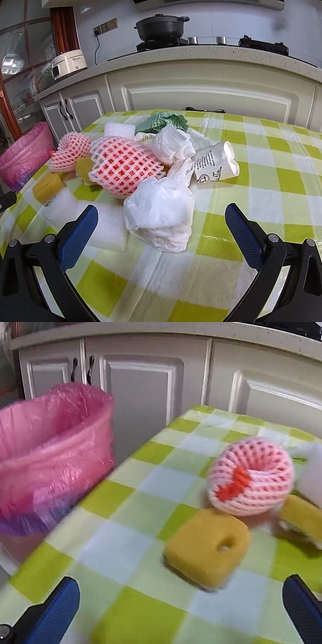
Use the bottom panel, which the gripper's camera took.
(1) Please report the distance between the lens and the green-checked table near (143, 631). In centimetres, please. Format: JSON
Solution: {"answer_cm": 15.6}
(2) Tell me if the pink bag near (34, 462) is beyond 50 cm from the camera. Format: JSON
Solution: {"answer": false}
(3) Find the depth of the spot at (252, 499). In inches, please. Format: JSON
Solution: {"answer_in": 8.0}
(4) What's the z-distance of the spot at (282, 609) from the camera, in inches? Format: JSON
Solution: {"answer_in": 6.5}
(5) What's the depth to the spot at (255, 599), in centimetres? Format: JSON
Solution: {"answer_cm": 17.5}
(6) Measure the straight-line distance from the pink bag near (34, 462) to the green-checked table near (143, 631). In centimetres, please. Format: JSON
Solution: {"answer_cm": 18.1}
